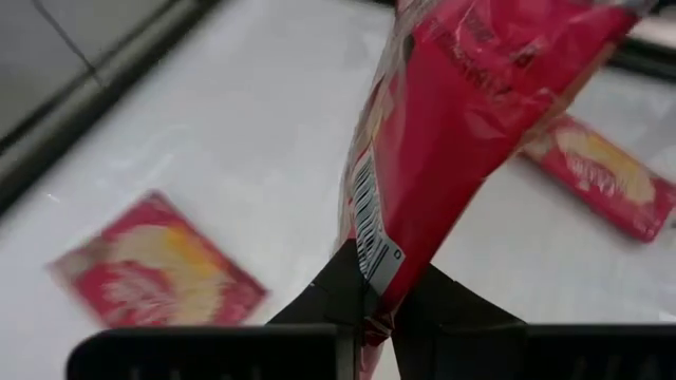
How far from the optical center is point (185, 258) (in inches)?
11.68

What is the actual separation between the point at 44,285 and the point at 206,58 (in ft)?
1.00

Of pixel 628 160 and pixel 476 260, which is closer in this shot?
pixel 476 260

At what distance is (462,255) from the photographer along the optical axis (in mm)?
328

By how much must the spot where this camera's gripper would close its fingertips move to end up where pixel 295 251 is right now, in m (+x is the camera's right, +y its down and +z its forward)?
(-0.053, 0.035, 0.210)

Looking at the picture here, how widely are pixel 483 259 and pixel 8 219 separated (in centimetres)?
45.0

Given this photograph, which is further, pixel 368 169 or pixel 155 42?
pixel 155 42

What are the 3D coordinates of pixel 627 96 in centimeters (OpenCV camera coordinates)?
(38.5, -13.0, 45.4)

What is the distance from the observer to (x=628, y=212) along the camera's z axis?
34.7 cm

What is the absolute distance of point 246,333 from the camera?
0.111ft

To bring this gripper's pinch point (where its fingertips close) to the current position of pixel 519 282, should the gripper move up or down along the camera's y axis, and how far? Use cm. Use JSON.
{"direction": "down", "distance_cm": 6.4}

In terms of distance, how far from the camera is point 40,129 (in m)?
0.36

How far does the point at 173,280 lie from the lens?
28.6 cm

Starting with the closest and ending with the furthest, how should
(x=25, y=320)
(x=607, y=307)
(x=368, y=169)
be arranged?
(x=368, y=169), (x=25, y=320), (x=607, y=307)

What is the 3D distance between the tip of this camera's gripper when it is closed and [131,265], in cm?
26.4

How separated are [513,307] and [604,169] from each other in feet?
0.65

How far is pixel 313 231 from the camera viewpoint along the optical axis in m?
0.33

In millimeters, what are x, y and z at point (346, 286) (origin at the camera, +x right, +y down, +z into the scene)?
(1, 19, 69)

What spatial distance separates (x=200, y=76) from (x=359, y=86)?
0.653 feet

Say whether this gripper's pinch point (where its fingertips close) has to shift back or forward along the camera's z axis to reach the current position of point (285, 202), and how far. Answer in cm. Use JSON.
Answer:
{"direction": "forward", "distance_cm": 23.5}

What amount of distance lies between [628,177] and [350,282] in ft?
1.42

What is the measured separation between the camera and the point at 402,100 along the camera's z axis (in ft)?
0.23

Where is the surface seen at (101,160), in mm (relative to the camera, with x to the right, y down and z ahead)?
(-250, -34, 355)

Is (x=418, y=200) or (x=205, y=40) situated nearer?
(x=418, y=200)

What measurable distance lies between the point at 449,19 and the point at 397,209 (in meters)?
0.04

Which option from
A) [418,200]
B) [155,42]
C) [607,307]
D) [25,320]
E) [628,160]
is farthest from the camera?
[155,42]

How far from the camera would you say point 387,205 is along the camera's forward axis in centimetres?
7.4
